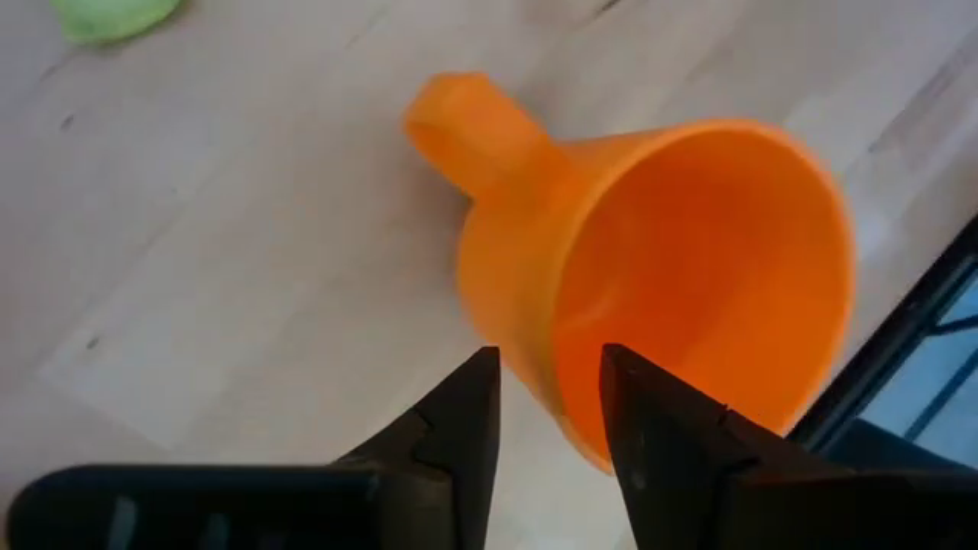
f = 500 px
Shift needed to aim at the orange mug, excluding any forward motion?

right: 4.5 centimeters, then up: 1.1 centimeters

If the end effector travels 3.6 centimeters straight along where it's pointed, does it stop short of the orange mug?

yes

